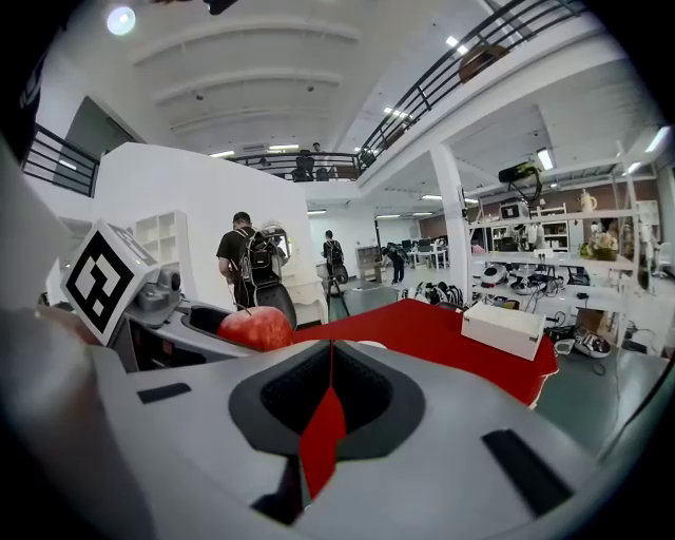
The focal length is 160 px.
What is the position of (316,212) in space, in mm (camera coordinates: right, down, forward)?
(-559, -1574, 4604)

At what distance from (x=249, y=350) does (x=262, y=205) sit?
223.2 centimetres

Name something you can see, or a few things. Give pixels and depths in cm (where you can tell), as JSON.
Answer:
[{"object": "red apple", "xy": [257, 328], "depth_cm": 13.2}, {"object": "white box", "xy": [506, 328]}]

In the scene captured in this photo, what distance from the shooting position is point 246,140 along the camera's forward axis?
4876 millimetres

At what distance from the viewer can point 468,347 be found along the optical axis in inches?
14.16

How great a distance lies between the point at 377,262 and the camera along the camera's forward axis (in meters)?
5.389

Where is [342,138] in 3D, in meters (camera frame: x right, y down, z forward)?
(0.224, -4.345, 4.637)

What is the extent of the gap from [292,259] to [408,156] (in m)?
2.502

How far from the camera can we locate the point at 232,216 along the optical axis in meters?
1.848

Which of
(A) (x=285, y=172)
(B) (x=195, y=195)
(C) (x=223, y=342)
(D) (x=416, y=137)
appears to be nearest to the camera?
(C) (x=223, y=342)

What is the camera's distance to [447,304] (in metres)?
1.654

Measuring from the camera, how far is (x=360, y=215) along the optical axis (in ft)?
17.331

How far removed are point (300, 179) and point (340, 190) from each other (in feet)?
3.494

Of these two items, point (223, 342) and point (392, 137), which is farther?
point (392, 137)

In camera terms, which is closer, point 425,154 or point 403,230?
point 425,154

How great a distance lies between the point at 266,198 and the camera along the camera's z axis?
1.963 metres

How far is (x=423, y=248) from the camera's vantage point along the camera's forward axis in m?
5.438

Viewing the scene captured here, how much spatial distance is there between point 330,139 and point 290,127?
1584mm
